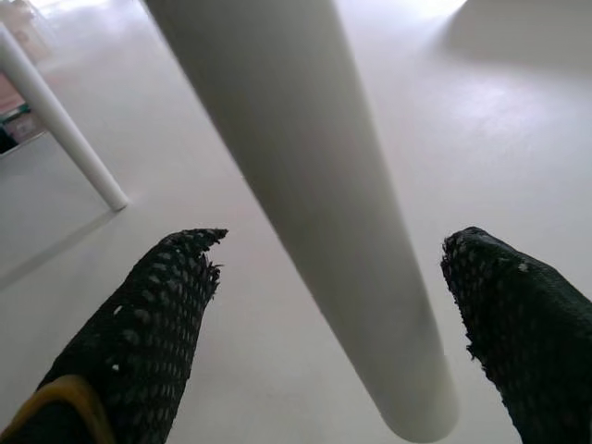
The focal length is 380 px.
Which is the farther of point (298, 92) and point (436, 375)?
point (436, 375)

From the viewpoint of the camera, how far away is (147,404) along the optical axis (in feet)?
0.20

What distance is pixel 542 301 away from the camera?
66 mm

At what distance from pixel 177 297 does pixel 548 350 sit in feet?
0.22

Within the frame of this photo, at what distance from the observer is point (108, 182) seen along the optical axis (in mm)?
519

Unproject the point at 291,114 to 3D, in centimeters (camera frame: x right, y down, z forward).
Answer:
(0.0, -1.7, 6.3)

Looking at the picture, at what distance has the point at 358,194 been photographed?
6.9 centimetres

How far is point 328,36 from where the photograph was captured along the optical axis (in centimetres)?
6.4

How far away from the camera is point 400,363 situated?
0.309 feet

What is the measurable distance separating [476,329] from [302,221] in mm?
47

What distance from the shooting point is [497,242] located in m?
0.08

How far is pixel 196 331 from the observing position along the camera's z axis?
8.3 centimetres

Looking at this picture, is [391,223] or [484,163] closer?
[391,223]

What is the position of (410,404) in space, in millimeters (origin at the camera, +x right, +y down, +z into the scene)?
(32, 52, 102)

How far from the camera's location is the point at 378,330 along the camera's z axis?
0.285 ft

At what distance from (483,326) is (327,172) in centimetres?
4.9

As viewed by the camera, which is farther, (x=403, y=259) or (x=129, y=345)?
(x=403, y=259)

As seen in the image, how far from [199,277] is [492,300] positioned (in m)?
0.06

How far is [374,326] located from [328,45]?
0.197 ft

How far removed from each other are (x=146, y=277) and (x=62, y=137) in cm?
51.6

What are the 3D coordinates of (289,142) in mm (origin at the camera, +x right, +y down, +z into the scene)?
(-1, -13, 63)

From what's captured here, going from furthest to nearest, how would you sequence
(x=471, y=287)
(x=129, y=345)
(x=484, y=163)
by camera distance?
(x=484, y=163) → (x=471, y=287) → (x=129, y=345)

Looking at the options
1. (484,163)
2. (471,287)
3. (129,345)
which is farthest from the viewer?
(484,163)
